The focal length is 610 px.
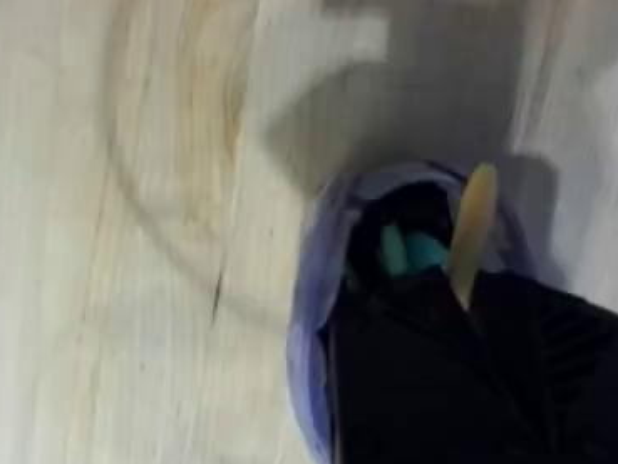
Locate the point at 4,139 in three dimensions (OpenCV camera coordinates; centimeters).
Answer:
(-15.1, -4.6, 30.7)

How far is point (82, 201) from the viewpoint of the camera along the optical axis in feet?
1.018

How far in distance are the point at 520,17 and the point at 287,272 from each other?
0.160 metres

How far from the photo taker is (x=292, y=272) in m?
0.308

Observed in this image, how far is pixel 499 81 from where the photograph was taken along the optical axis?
277 mm

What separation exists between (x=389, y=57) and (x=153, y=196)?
0.436 feet

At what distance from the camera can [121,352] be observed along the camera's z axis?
328mm

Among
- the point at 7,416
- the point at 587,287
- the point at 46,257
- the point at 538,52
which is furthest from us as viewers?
the point at 7,416

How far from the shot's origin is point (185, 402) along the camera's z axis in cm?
33.1

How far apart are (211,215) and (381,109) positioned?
0.320 ft

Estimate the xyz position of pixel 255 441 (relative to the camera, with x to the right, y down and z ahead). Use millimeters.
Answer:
(-29, 114, 333)

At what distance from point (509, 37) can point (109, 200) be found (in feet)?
0.676

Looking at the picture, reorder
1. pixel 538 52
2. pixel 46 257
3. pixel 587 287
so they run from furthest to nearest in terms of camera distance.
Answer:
pixel 46 257, pixel 587 287, pixel 538 52

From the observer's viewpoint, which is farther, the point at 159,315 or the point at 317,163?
the point at 159,315

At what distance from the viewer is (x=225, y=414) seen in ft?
1.084

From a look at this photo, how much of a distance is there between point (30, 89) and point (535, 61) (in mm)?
238

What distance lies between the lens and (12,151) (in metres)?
0.308

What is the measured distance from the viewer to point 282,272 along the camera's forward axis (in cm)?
30.8

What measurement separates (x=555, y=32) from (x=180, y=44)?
6.72 inches

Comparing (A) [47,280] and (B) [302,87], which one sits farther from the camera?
(A) [47,280]

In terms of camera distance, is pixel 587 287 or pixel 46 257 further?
pixel 46 257

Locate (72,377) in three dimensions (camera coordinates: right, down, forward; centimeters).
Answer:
(-12.9, 7.9, 33.4)

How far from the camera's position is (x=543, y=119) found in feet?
0.916
